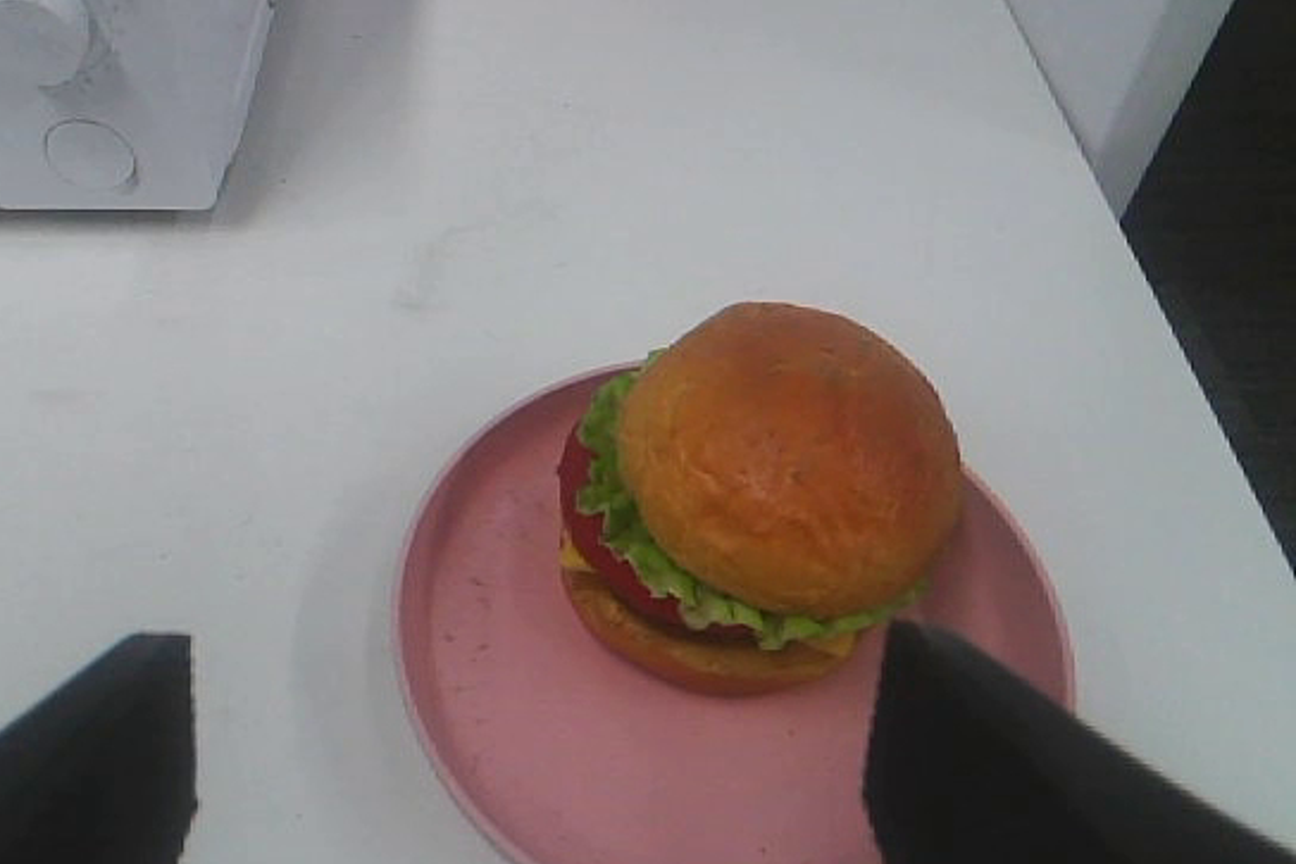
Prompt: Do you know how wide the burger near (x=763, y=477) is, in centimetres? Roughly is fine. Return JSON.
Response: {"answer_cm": 13}

